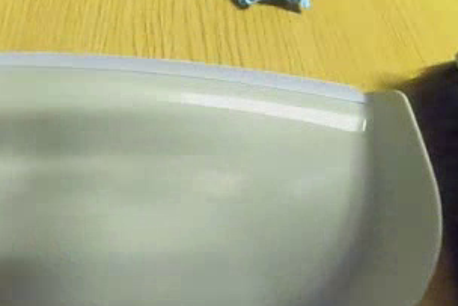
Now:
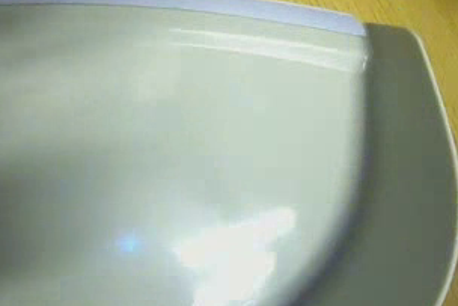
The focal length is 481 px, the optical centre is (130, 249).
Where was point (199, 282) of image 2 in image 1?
out of view
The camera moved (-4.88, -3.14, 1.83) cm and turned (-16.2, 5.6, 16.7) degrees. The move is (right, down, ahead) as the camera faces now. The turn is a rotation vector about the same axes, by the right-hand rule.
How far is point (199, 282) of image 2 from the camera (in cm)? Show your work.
Same point in image 1: out of view, so can't triangulate
Depth ≈ 15.6 cm
